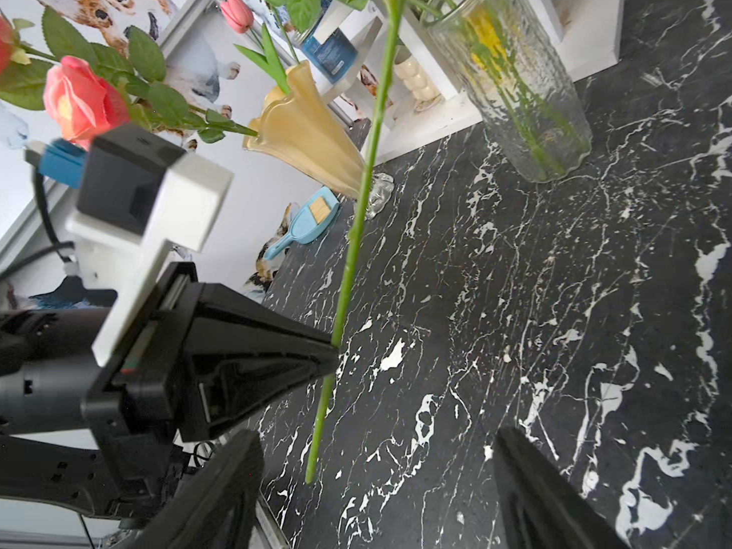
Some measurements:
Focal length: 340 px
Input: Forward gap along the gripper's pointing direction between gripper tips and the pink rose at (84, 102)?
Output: About 9.7 inches
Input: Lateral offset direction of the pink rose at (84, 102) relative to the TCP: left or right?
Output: Left
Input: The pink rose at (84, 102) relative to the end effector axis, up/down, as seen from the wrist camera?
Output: 2.7 inches up
